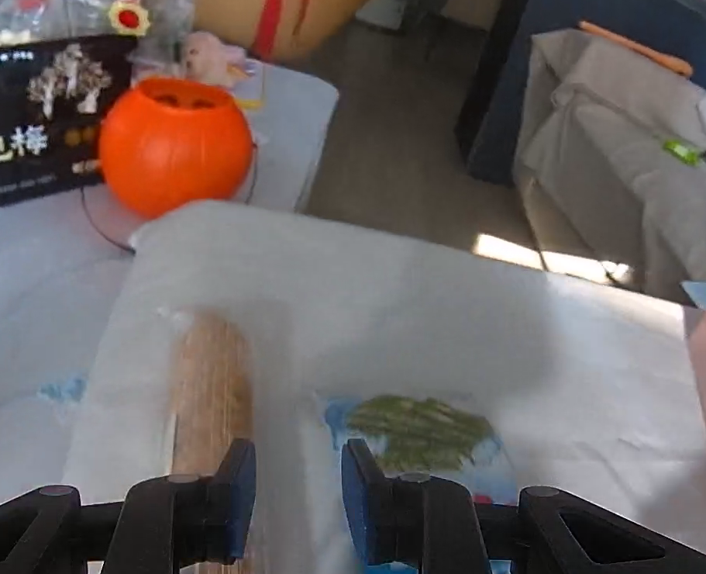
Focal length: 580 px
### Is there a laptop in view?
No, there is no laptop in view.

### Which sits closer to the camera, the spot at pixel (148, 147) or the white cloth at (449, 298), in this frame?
the white cloth at (449, 298)

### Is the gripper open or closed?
The gripper is open.

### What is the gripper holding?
The gripper isn't holding anything.

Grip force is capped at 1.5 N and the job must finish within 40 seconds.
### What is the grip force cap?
1.5 N

